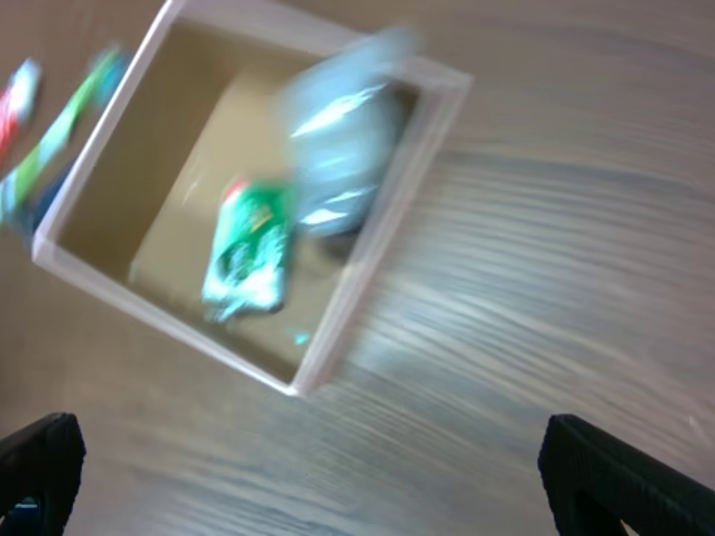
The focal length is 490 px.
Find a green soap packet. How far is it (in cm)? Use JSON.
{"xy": [243, 288], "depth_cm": 33.4}
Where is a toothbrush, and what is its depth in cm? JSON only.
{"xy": [2, 201], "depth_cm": 42.9}
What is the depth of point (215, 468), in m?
0.349
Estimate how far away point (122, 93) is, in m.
0.303
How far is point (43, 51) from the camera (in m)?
0.451
